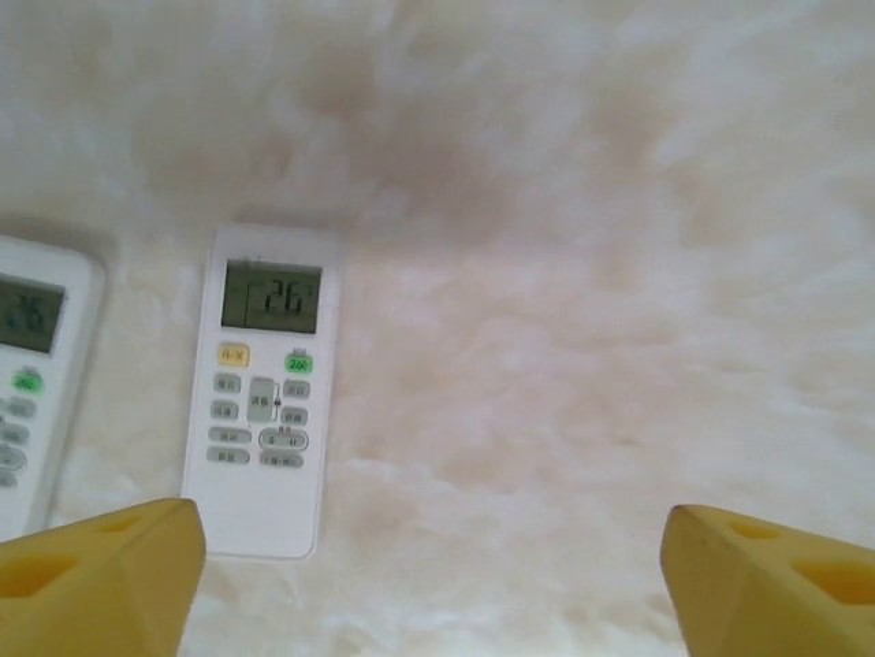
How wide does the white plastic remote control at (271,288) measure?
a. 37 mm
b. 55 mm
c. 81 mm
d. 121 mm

b

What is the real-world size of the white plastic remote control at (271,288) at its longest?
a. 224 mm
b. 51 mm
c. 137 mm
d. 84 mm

c

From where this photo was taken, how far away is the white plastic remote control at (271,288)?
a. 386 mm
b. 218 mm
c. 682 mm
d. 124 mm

b

